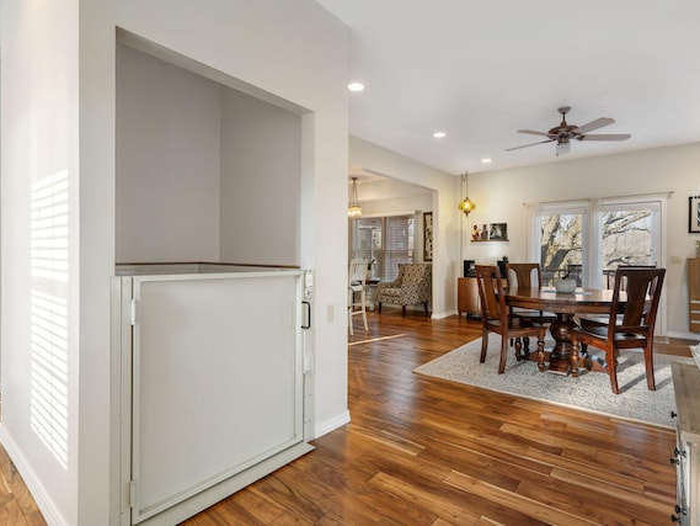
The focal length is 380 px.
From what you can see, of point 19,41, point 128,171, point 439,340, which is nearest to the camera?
point 19,41

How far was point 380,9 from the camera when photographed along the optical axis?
2428mm

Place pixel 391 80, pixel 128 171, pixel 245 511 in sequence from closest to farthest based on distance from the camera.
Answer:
pixel 245 511, pixel 128 171, pixel 391 80

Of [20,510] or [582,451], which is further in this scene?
[582,451]

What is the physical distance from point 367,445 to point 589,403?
1820 mm

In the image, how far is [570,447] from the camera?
222 centimetres

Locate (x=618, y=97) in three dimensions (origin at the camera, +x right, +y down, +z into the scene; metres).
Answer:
(2.63, -1.62, 3.67)

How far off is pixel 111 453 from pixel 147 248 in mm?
1678

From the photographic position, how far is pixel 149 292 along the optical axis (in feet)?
5.39

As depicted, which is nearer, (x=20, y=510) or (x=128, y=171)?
(x=20, y=510)

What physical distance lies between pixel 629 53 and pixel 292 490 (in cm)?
376

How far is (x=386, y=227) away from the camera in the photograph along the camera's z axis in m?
8.05

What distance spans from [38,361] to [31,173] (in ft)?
2.92

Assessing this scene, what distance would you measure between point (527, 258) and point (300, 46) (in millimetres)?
5492

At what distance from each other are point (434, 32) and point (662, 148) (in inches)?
181

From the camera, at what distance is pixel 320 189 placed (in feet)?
7.85

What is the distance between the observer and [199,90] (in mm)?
3123

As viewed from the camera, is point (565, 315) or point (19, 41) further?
point (565, 315)

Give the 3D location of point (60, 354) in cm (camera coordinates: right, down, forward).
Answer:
(-116, 37, 158)

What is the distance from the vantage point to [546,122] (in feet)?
14.5

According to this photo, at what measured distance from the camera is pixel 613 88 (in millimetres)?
3465

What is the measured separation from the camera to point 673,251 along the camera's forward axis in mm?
5184

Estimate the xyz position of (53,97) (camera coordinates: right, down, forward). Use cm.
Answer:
(-123, -69, 164)
